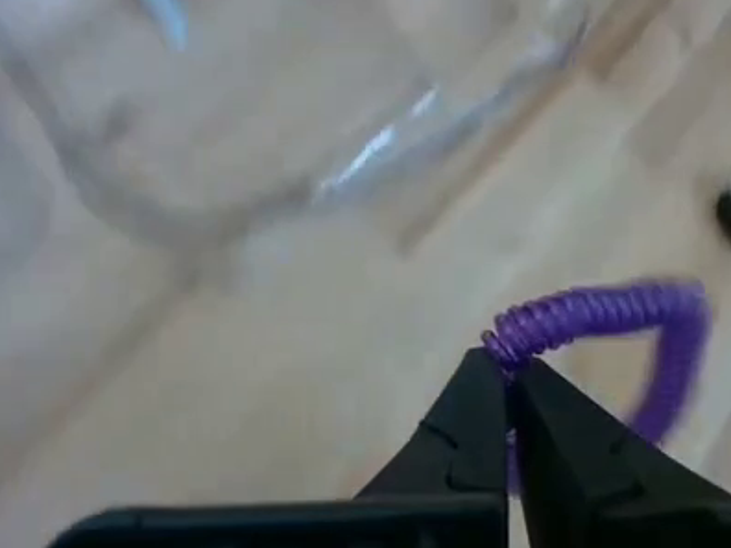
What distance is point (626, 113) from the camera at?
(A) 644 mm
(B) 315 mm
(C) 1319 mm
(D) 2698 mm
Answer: B
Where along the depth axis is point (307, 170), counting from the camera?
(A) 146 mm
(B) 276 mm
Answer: B
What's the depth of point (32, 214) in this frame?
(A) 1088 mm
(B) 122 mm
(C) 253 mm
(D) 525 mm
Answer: C
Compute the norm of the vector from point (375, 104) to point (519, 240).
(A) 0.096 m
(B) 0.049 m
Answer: A
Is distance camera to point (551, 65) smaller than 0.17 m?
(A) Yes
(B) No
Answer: B
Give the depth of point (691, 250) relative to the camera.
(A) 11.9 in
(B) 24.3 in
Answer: A
